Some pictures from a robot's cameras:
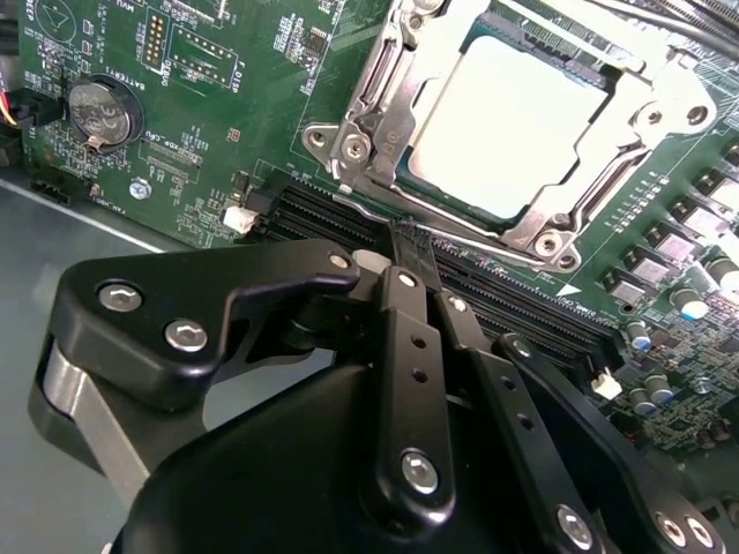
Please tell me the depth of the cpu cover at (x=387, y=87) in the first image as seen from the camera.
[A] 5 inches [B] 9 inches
[A]
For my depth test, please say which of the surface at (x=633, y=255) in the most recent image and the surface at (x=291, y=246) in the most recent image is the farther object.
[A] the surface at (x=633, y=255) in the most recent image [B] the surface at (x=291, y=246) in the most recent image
[A]
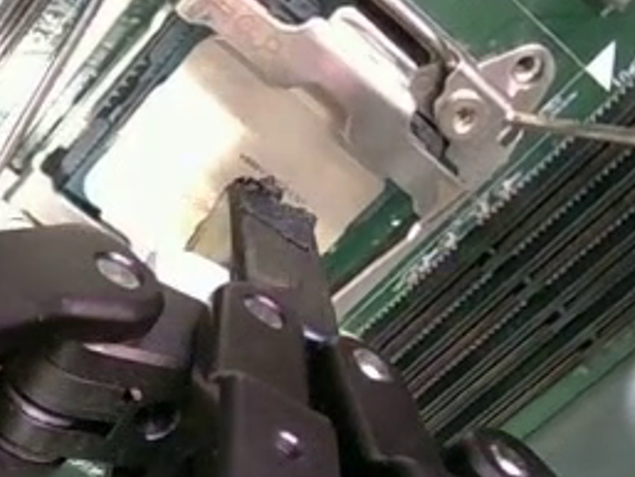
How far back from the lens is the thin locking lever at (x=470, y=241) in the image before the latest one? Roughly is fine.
6 inches
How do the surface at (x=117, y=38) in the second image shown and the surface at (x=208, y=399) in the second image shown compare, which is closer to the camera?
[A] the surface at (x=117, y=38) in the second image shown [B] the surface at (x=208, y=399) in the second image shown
[B]
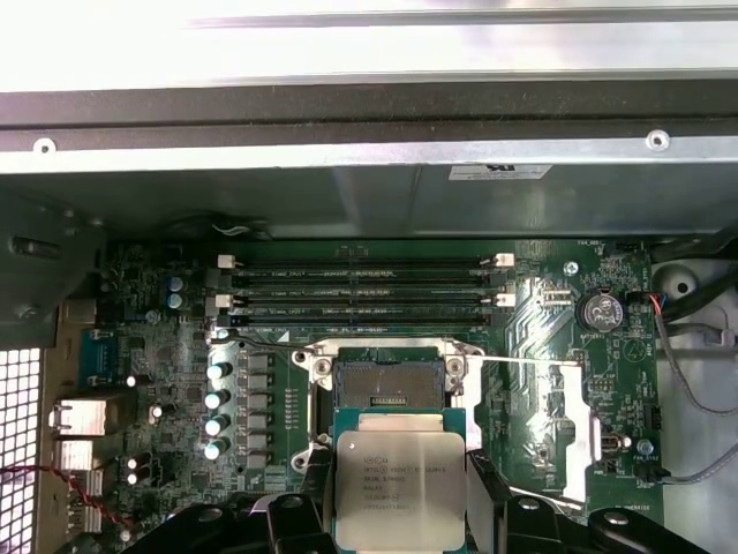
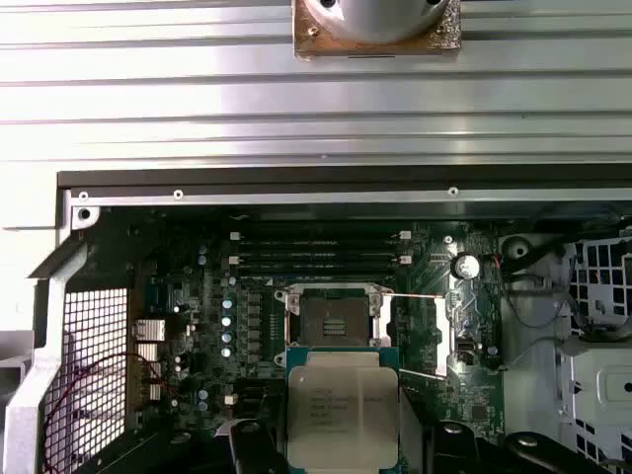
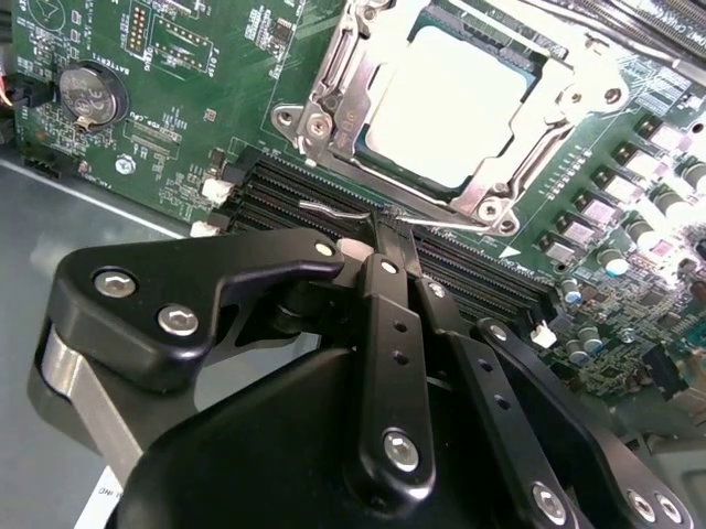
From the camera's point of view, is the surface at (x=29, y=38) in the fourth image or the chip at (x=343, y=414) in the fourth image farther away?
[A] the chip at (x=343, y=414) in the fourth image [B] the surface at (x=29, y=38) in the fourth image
[B]
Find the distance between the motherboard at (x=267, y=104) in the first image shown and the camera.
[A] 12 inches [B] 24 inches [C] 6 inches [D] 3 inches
[C]
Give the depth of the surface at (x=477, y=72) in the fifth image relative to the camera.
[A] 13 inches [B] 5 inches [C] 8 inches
[B]
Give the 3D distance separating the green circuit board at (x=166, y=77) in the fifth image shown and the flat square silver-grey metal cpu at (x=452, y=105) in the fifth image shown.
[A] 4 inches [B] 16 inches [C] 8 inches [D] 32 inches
[A]
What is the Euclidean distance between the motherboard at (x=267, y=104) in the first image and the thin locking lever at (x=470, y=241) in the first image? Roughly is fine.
3 inches
